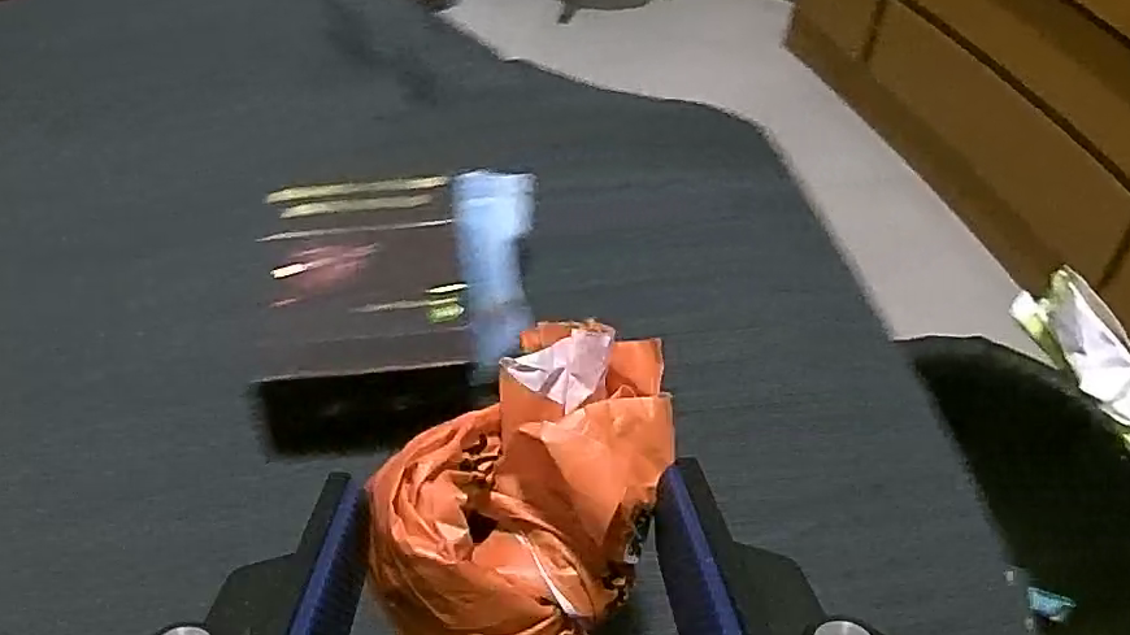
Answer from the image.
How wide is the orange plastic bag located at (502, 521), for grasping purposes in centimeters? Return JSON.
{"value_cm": 3.7}
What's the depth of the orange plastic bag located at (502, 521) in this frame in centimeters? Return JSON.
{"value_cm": 11.2}
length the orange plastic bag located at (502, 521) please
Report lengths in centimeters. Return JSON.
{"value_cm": 5.6}
